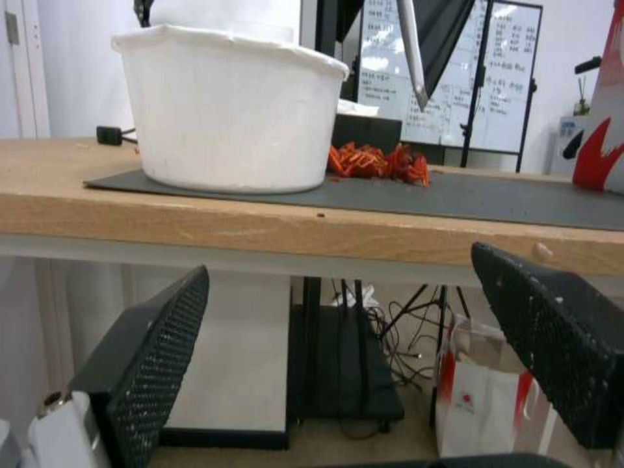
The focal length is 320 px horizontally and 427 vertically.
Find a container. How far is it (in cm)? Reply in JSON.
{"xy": [234, 111], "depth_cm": 24.2}
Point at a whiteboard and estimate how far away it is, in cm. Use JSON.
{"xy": [384, 85], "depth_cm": 246.9}
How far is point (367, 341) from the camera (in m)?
1.492
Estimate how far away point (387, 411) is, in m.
1.147
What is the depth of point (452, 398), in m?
1.035
